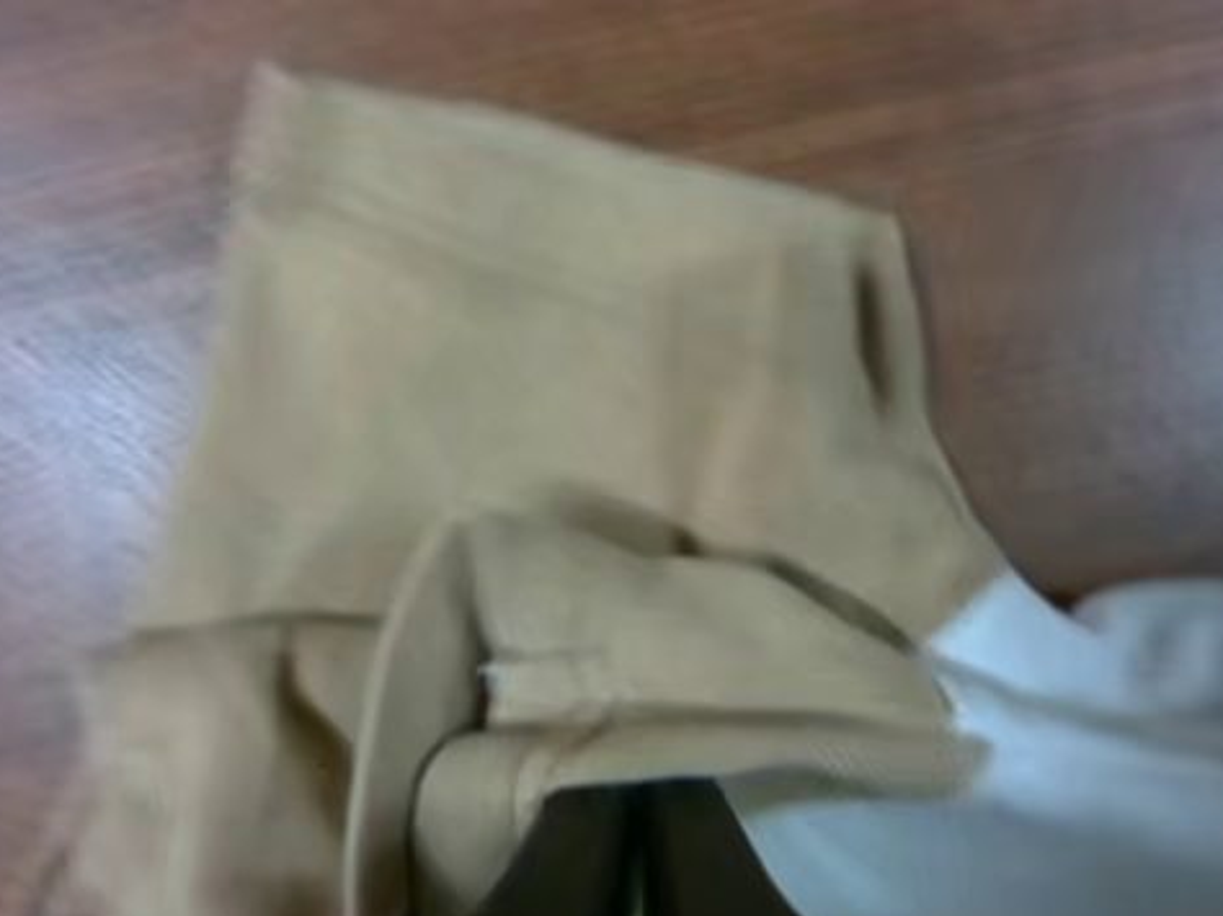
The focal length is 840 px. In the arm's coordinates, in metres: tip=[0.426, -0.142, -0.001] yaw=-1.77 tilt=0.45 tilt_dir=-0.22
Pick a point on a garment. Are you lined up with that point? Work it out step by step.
Garment: at (576, 550)
Going straight down, the gripper lands at: (637, 732)
Error right in the image ~ -0.008 m
Error up in the image ~ 0.023 m
Image right, in the arm's axes = (cos(yaw), sin(yaw)) = (cos(-1.77), sin(-1.77)) = (-0.198, -0.980)
Image up, in the arm's axes = (-sin(yaw), cos(yaw)) = (0.980, -0.198)
Move = error right * image right + error up * image up = -0.008 * (-0.198, -0.980) + 0.023 * (0.980, -0.198) = (0.024, 0.003) m
New position = tip + move = (0.426, -0.142) + (0.024, 0.003) = (0.450, -0.139) m
Distance to move = sqrt(0.024**2 + 0.003**2) = 0.024 m
Lined up (within 0.02 m)? 0.024 >= 0.02, so no
